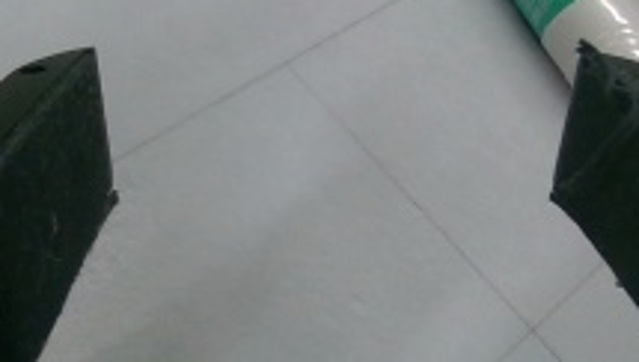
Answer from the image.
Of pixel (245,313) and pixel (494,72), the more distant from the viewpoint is pixel (494,72).
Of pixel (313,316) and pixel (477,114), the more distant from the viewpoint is pixel (477,114).
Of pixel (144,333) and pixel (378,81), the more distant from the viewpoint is pixel (378,81).
